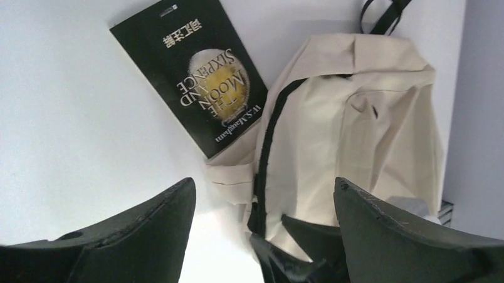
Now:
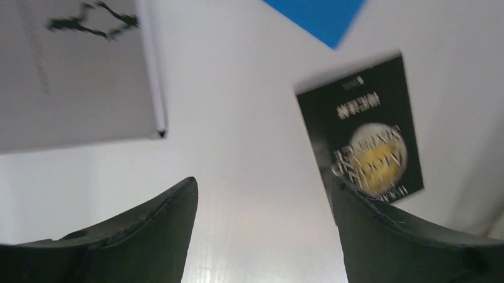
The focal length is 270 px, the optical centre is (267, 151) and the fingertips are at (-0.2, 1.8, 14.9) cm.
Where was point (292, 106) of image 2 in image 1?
[112, 43]
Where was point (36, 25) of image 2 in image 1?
out of view
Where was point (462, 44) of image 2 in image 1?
out of view
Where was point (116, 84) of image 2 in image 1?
out of view
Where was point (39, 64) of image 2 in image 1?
out of view
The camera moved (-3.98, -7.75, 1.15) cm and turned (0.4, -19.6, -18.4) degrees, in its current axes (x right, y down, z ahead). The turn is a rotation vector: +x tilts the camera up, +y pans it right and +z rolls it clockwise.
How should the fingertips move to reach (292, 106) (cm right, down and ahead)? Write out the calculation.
Match in image 1: (112, 43)
Lens distortion: small
Corrected for the turn = (112, 43) rotated by (-0.4, 19.6, 18.4) degrees = (253, 31)
Shift in y = 31 − 106 = -75 px
Pixels from centre = 31 − 151 = -120 px
Depth = (focal length × move down − pixels from centre × move ahead) / shift = (270 × (-7.75) − (-120) × 1.15) / (-75) = (-2092.5 − (-138)) / (-75) = -1954.5 / (-75) = 26.1 cm
Right of the camera = (x − centre x) × depth / focal length = (292 − 267) × 26.1 / 270 = 2.4 cm
Down from the camera = (y − centre y) × depth / focal length = (106 − 151) × 26.1 / 270 = -4.3 cm
From the fingertips = (right, down, depth) − fingertips = (2.4, -4.3, 26.1) − (-0.2, 1.8, 14.9) = (2.6, -6.1, 11.2) cm
Is that point where the fingertips would close? no
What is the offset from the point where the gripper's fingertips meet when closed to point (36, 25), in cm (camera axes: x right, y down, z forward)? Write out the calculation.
Match in image 1: out of view, so can't triangulate
Estimated depth ≈ 18.2 cm
Right of the camera ≈ -15.7 cm
Down from the camera ≈ -8.6 cm
From the fingertips = (right, down, depth) − fingertips = (-15.7, -8.6, 18.2) − (-0.2, 1.8, 14.9) = (-15.5, -10.4, 3.3) cm
Is that point where the fingertips would close? no
